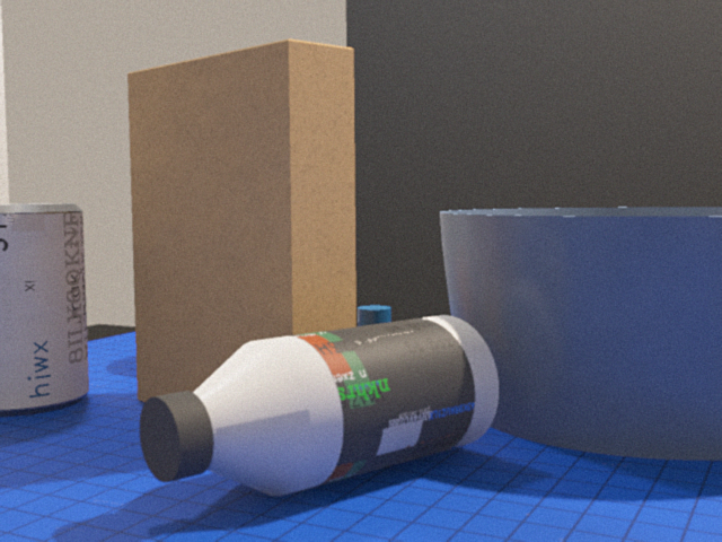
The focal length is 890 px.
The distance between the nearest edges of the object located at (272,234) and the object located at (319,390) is 0.8 centimeters.
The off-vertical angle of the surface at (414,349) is 47 deg.
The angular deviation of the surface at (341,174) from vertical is 0 deg.
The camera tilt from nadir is 85 deg.
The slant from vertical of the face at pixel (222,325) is 0 deg.
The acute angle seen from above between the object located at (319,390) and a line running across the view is 41 deg.
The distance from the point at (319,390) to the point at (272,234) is 10.0 centimeters.
